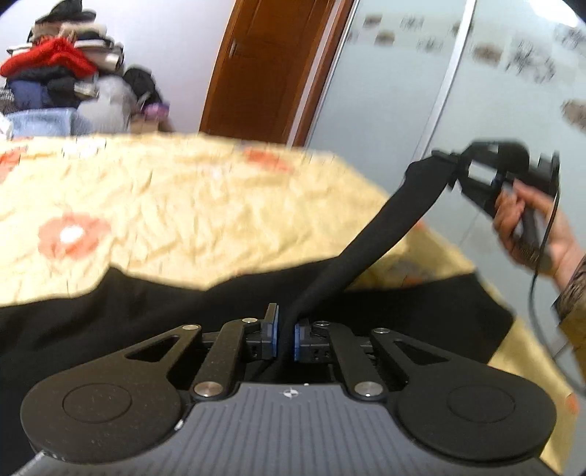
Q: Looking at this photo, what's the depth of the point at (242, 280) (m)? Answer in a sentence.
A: It's roughly 0.23 m from the lens.
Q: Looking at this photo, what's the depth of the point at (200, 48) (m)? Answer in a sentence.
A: It's roughly 1.69 m from the lens.
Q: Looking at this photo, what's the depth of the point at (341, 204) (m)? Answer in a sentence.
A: It's roughly 0.50 m from the lens.
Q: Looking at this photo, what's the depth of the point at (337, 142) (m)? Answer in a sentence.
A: It's roughly 1.23 m from the lens.
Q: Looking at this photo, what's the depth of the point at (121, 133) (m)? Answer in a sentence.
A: It's roughly 1.39 m from the lens.
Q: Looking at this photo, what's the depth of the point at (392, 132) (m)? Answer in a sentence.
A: It's roughly 0.93 m from the lens.
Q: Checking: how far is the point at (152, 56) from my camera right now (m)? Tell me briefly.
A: 1.55 m from the camera.
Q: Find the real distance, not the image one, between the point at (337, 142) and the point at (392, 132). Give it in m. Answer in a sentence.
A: That's roughly 0.35 m.
